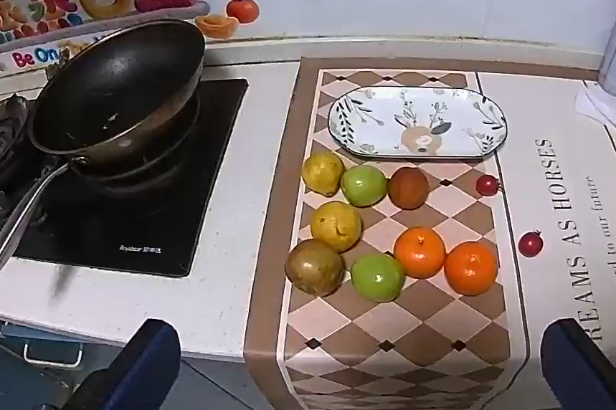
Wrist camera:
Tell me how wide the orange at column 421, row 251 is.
My estimate is 5.7 cm.
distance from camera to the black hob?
Estimated at 59.0 cm.
